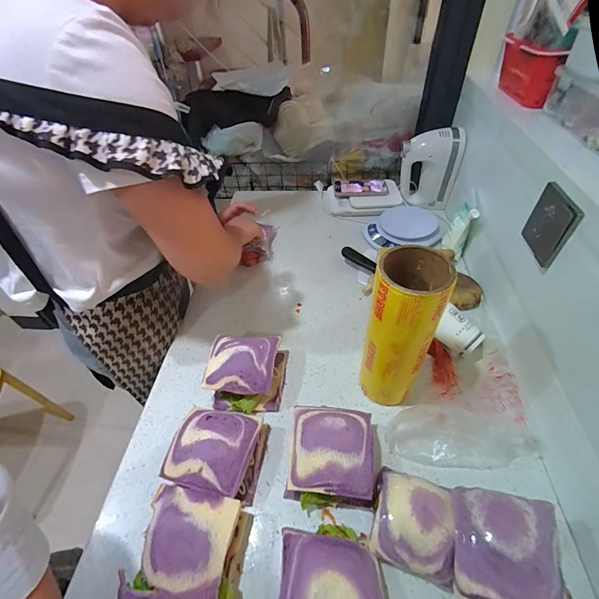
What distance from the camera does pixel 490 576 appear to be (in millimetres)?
327

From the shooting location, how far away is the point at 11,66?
31.6cm

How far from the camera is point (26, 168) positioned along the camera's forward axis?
36.0 cm

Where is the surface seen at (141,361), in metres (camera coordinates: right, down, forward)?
(-0.297, 0.117, 0.612)

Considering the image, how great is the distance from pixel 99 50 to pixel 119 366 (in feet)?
1.628

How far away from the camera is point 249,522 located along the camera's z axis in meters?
0.434

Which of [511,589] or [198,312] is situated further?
[198,312]

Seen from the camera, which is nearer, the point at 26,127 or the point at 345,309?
the point at 26,127

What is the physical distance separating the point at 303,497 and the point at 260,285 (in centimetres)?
43.5

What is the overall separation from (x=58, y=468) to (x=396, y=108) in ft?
5.620

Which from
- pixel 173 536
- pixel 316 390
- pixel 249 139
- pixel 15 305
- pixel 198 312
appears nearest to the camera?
pixel 173 536

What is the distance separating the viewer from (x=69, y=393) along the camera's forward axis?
4.783 ft

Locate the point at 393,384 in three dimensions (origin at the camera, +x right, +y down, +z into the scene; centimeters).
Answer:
(14.0, 12.6, 48.4)

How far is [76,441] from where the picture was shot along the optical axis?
1.297 m

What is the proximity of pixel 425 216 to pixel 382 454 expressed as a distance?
0.577 meters

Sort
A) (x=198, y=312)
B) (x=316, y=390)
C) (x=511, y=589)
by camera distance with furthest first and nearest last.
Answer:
(x=198, y=312)
(x=316, y=390)
(x=511, y=589)

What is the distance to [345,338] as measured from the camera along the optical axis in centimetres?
62.9

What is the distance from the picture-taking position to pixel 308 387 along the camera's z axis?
56.1 centimetres

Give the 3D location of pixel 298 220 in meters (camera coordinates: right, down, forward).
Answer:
(-0.004, -0.220, 0.903)

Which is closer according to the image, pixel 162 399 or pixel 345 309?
pixel 162 399

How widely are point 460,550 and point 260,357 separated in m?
0.347

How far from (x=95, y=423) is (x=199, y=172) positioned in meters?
1.412

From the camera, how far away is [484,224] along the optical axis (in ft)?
2.243
